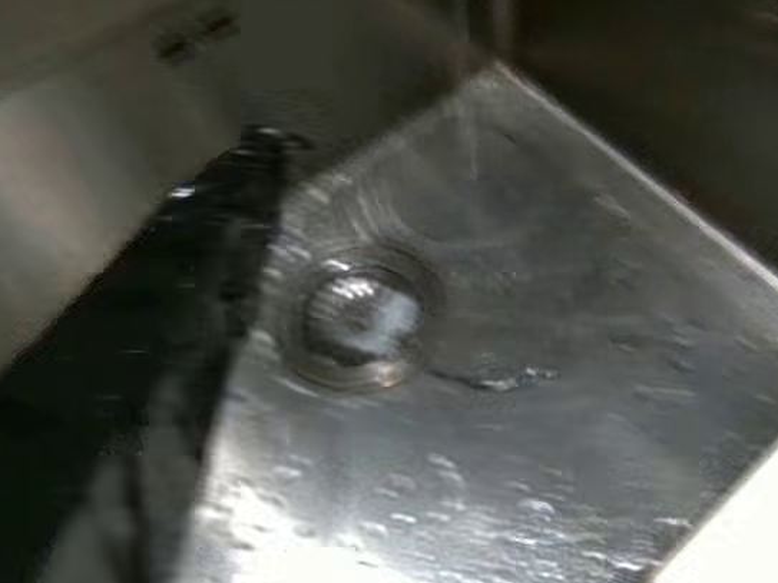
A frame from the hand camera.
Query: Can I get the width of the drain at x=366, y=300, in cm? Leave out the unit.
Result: 9.3
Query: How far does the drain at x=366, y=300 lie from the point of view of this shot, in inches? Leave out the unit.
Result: 25.2
